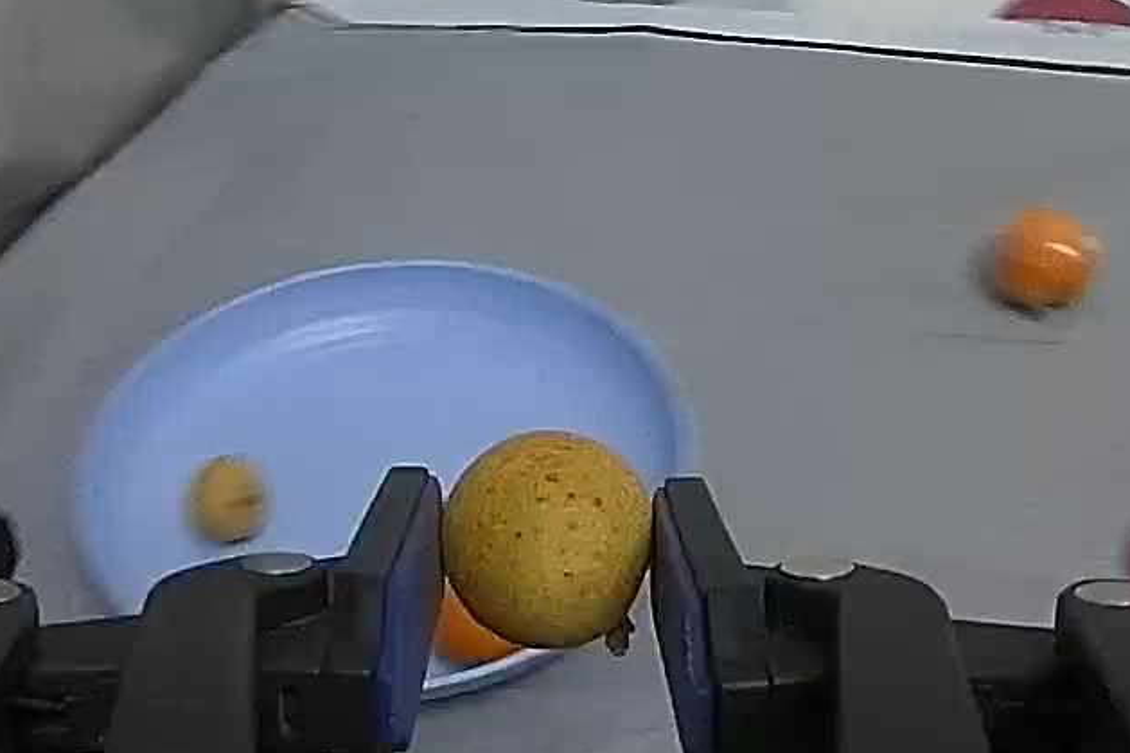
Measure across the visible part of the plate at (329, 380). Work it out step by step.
Real size ≈ 19.7 cm
Edges: (76, 472), (645, 341)
Apparent size = √((645 − 76)² + (472 − 341)²) = 584 px
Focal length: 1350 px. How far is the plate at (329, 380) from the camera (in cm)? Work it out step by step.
Depth = focal length × real size ÷ apparent size = 1350 × 19.7 ÷ 584 = 45.5 cm
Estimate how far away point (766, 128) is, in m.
0.618
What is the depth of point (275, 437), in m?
0.452
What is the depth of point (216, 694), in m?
0.078
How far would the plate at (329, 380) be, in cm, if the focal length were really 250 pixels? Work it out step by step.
Depth = focal length × real size ÷ apparent size = 250 × 19.7 ÷ 584 = 8.4 cm
